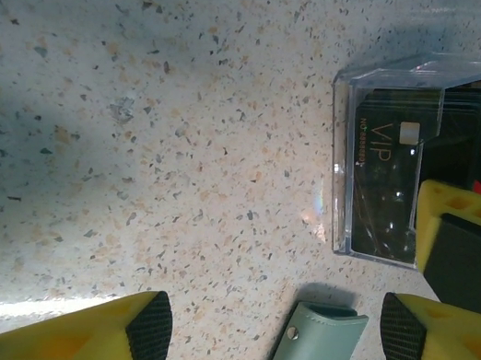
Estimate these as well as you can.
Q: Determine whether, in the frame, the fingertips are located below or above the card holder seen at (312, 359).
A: In the frame, the fingertips are above the card holder seen at (312, 359).
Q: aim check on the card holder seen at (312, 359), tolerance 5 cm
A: nope
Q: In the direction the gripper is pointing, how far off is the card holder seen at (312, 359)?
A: 6.7 cm in the pointing direction.
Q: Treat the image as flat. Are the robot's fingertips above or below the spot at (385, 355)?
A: The robot's fingertips appear above the spot at (385, 355) in the image.
